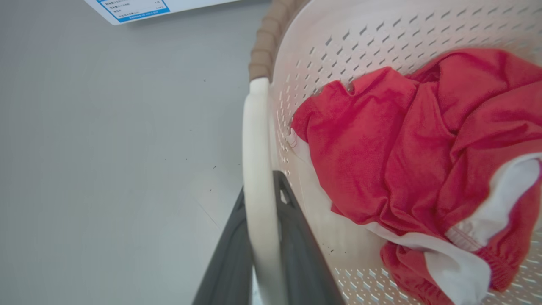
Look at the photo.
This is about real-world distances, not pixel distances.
- Now find how far the spot at (62, 293) is from the spot at (174, 180).
- approx 19.6 centimetres
- Please give distance of the spot at (491, 45) from the spot at (321, 142).
- Around 17.2 centimetres, point to point.
- Along the viewing direction, how far away is the spot at (237, 60)?
- I'd say 23.1 centimetres.
- Quick check: how far is the spot at (381, 80) from the spot at (329, 156)?
- It comes to 8.7 centimetres.
- How far away from the viewer does the spot at (321, 142) sit?
- The camera is 19.8 centimetres from the spot at (321, 142).
- Compare the depth of the spot at (62, 293) and the spot at (329, 156); which is closer to the camera?
- The spot at (329, 156), it seems.
